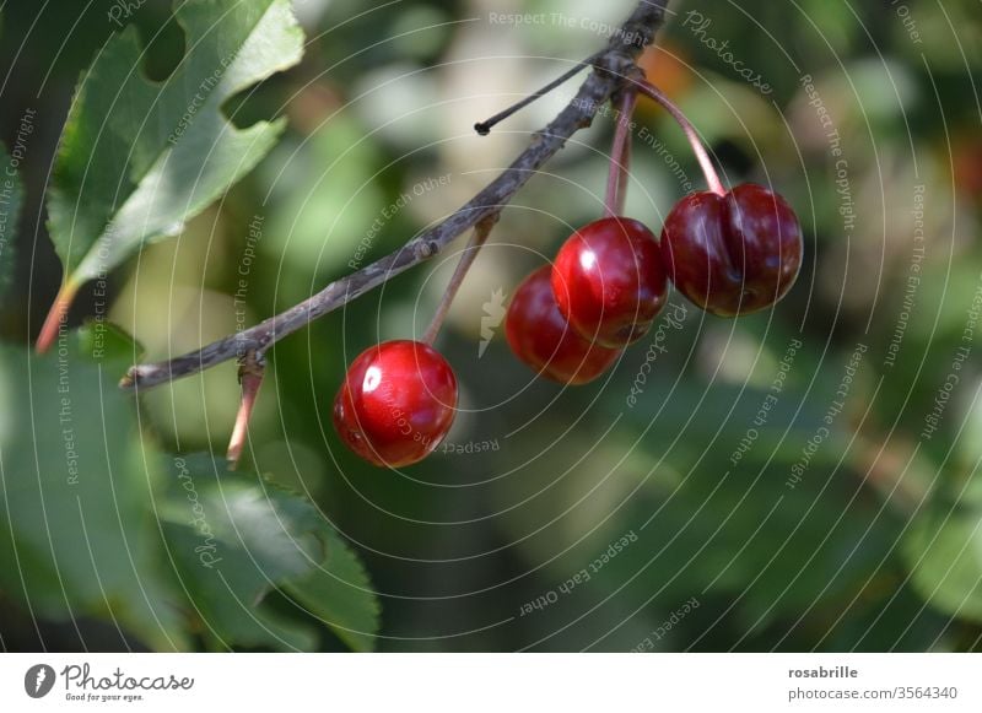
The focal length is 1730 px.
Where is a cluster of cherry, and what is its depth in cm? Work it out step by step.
Position in the image: (588, 303)
Endpoints: (338, 432), (783, 200)
Size in pixels = sqrt((783 - 338)^2 + (432 - 200)^2) = 502 px
Physical size ≈ 6.5 cm
Distance from the camera = focal length * physical size / size in pixels = 1730 * 6.5 / 502 = 22.4 cm
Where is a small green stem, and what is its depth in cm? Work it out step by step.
Position in the image: (459, 275)
Endpoints: (425, 343), (492, 212)
Size in pixels = sqrt((492 - 425)^2 + (343 - 212)^2) = 147 px
Physical size ≈ 1.9 cm
Distance from the camera = focal length * physical size / size in pixels = 1730 * 1.9 / 147 = 22.4 cm
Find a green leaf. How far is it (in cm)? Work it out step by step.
Position in the image: (262, 560)
Endpoints: (171, 493), (370, 641)
Size in pixels = sqrt((370 - 171)^2 + (641 - 493)^2) = 248 px
Physical size ≈ 3.4 cm
Distance from the camera = focal length * physical size / size in pixels = 1730 * 3.4 / 248 = 23.7 cm
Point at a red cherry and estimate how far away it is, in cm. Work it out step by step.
Position in the image: (733, 249)
Endpoints: (662, 250), (802, 248)
Size in pixels = sqrt((802 - 662)^2 + (250 - 248)^2) = 140 px
Physical size ≈ 1.8 cm
Distance from the camera = focal length * physical size / size in pixels = 1730 * 1.8 / 140 = 22.2 cm
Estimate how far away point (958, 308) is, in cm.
31.4
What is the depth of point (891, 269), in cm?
32.8
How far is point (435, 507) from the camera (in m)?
0.318
